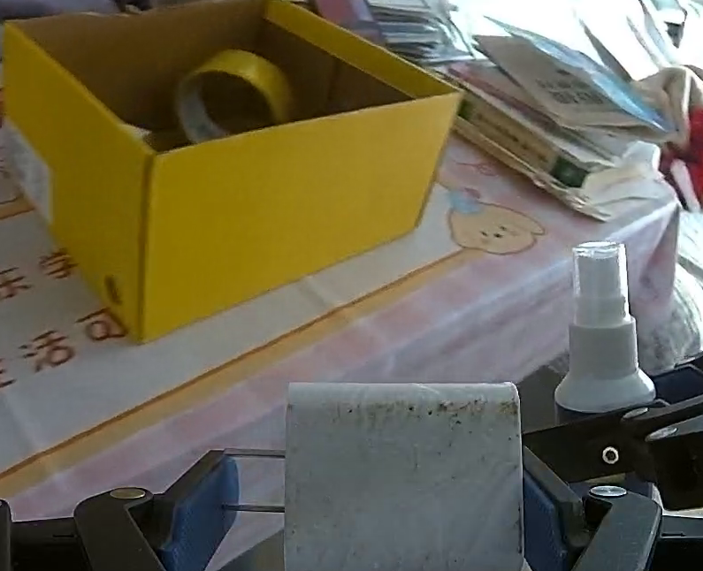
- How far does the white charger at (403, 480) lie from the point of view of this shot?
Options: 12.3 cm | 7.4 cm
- 12.3 cm
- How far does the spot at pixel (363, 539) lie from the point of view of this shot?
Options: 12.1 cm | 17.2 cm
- 12.1 cm
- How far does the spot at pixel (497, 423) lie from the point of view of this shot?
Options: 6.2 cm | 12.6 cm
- 12.6 cm
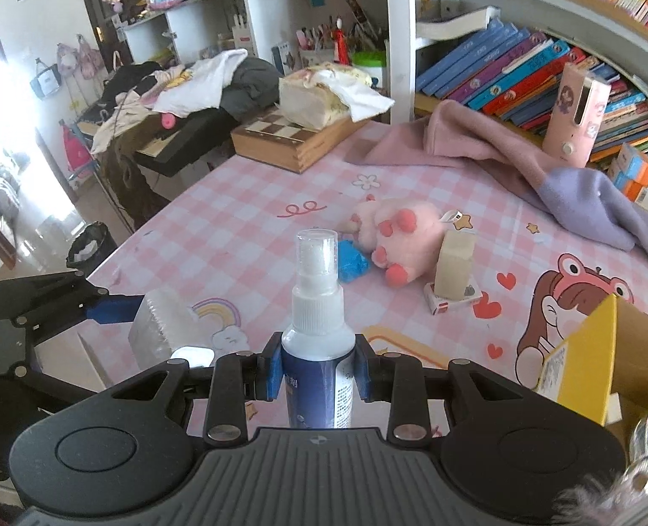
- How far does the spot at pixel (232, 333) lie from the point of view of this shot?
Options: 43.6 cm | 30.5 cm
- 30.5 cm
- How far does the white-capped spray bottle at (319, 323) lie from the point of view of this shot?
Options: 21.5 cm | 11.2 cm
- 11.2 cm
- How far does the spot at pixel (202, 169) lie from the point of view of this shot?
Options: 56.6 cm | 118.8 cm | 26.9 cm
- 118.8 cm
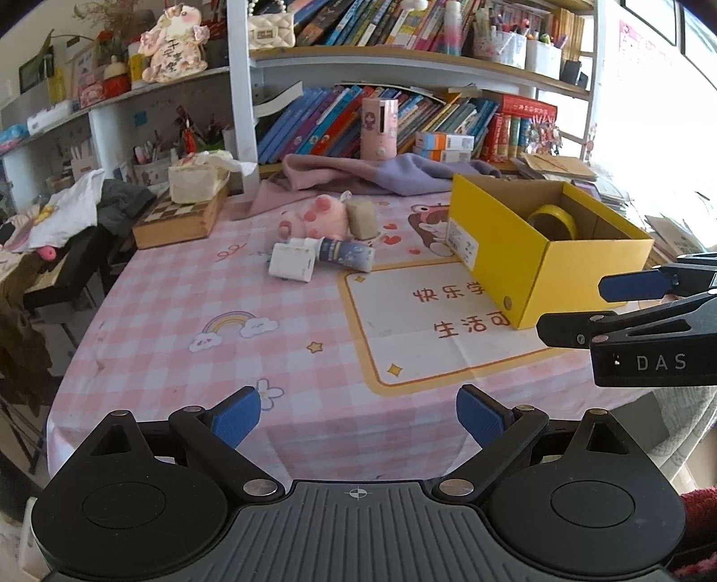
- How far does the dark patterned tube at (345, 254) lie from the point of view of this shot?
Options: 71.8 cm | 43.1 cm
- 43.1 cm
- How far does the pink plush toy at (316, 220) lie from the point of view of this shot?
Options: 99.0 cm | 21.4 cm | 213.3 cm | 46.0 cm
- 46.0 cm
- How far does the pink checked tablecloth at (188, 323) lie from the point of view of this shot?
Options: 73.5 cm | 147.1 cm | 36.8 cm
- 36.8 cm
